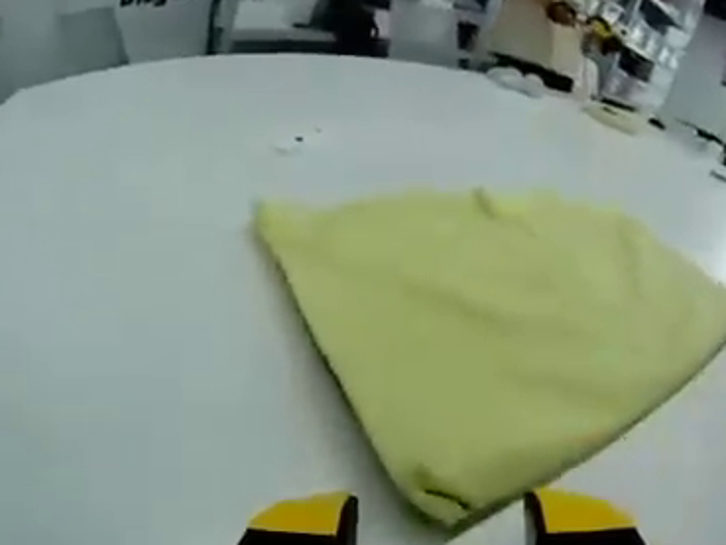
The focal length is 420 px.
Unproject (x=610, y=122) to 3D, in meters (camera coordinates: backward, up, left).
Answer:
(-0.944, 0.430, -0.651)

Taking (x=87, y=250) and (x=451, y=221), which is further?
(x=451, y=221)

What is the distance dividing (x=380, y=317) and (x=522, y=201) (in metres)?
0.215

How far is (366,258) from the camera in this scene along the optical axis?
9.27 inches

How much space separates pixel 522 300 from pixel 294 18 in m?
2.272

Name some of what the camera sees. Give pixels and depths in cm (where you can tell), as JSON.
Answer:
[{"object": "yellow garment", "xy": [494, 341], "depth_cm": 19.3}, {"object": "white table", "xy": [61, 370]}]

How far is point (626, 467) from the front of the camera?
0.145 m

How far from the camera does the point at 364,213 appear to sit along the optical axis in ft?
0.916

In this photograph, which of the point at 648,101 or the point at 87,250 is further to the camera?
the point at 648,101

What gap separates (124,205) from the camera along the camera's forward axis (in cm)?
26.6

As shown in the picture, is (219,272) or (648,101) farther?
(648,101)

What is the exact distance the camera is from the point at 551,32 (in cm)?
119.6

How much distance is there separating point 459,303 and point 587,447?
9.8 centimetres

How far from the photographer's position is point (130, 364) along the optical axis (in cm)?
16.4

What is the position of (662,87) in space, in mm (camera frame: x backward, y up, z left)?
(-3570, 2276, -3285)

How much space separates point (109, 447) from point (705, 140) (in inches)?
91.53

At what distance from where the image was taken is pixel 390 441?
14.1 centimetres

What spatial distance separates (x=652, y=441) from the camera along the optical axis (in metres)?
0.156
